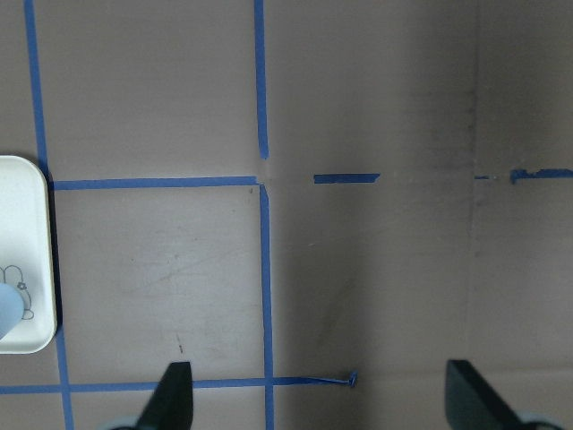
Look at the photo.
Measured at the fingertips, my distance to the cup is 427 mm.
